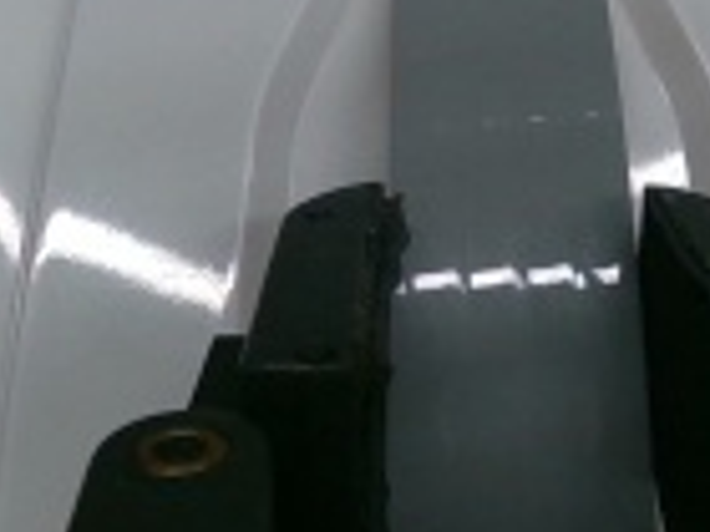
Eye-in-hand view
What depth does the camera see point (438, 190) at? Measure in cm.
11.8 cm

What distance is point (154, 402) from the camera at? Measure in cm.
13.7 cm

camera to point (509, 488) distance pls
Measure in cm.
9.7 cm

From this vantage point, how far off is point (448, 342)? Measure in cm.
10.5 cm

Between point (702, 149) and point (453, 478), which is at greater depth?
point (702, 149)

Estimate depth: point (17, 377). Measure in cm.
14.2 cm

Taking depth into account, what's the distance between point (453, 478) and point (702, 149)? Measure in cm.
8.2 cm

